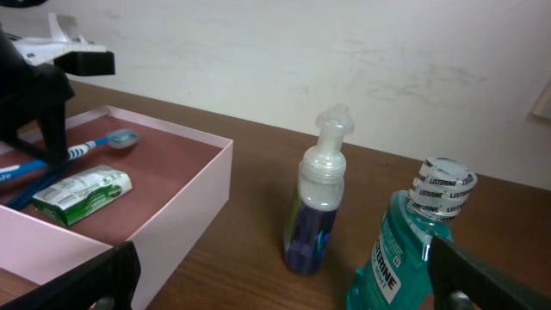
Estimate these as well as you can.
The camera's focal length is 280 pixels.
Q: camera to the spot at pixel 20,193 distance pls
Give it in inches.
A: about 12 in
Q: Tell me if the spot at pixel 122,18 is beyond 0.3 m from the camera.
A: yep
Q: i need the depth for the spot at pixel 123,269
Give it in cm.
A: about 8 cm
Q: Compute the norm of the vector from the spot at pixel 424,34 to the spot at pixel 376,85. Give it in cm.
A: about 12 cm
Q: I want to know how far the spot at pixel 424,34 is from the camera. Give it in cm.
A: about 49 cm
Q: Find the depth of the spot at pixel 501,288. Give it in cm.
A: about 6 cm
